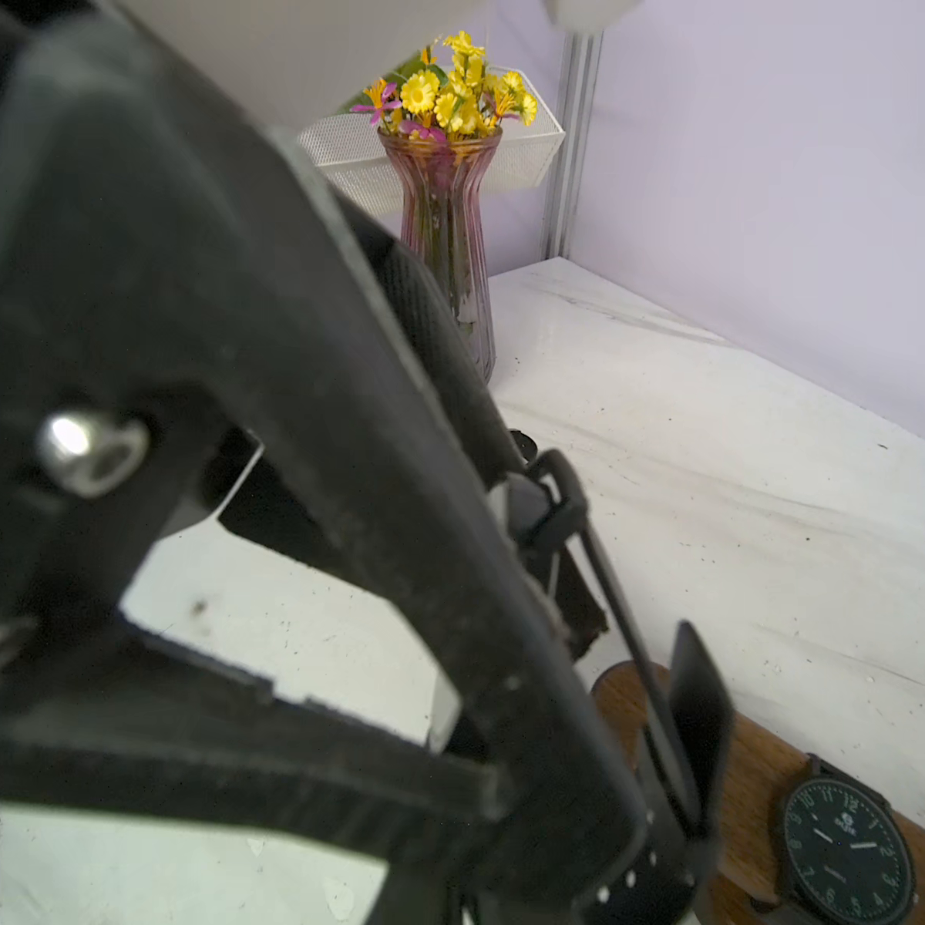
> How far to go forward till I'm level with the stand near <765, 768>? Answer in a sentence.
Along where the gripper points, the separation between its tips and the stand near <765, 768> is 6.4 centimetres.
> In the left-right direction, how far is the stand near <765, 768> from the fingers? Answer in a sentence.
The arm's lateral step to align the jaws with the stand near <765, 768> is 11.4 centimetres right.
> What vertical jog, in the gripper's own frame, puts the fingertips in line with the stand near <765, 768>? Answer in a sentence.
In the gripper frame, the vertical correction needed to align with the stand near <765, 768> is 10.0 centimetres down.
